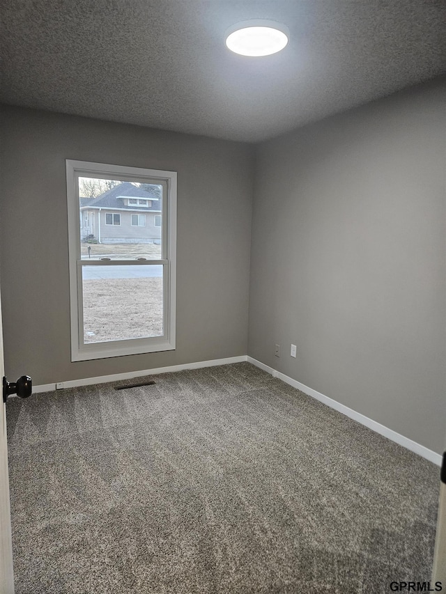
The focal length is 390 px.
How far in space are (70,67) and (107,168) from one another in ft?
3.95

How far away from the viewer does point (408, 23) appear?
1869 millimetres

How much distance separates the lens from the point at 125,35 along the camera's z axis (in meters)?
2.04

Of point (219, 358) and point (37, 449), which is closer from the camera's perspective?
point (37, 449)

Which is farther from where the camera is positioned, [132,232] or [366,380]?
[132,232]

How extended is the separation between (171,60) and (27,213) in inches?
72.4

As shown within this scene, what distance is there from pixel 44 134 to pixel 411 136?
113 inches

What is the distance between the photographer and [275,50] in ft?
6.84

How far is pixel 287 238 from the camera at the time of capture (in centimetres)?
386

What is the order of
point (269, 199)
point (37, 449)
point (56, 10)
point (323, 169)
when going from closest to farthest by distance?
point (56, 10)
point (37, 449)
point (323, 169)
point (269, 199)

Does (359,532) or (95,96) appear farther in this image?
(95,96)

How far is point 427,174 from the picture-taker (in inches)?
100

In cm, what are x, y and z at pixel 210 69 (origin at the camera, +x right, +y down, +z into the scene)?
(-8, -141, 241)

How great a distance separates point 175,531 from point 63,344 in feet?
7.29

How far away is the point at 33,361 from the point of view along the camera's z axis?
138 inches

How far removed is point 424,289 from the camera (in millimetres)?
2605

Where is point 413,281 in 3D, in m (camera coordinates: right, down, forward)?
(1.30, -0.10, 2.67)

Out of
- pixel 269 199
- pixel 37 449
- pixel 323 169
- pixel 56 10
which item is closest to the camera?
pixel 56 10

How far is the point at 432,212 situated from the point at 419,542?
1.89m

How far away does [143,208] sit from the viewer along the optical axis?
3.90 meters

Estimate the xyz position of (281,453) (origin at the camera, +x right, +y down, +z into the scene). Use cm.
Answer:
(39, 106, 264)

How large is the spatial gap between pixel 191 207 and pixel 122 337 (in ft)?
4.98

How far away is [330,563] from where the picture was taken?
1.74 m
